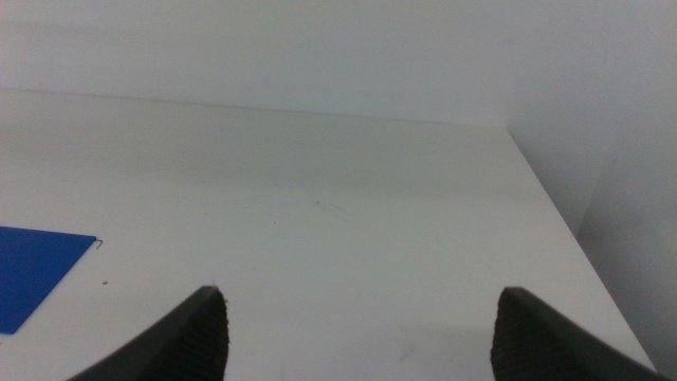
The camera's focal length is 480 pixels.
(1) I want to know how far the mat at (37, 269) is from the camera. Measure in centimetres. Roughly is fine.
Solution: I'd estimate 35 centimetres.
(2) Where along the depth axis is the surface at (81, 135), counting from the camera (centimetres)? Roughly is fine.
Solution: Approximately 54 centimetres.
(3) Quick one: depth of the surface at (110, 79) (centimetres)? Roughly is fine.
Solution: 64 centimetres.
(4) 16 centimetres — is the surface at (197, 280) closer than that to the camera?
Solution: no
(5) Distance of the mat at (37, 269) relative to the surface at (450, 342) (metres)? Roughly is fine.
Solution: Best guess: 0.30 metres.
